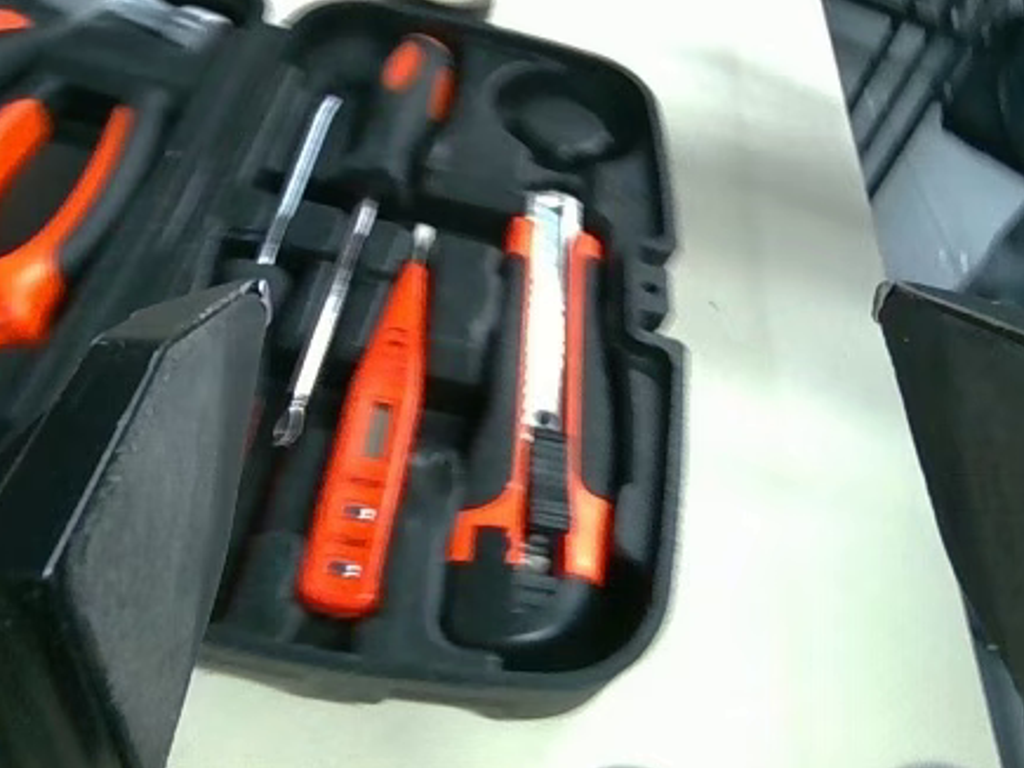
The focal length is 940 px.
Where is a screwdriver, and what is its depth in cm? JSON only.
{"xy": [342, 564], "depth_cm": 20.4}
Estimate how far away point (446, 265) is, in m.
0.273
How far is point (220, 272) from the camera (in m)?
0.252
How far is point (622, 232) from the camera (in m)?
0.301
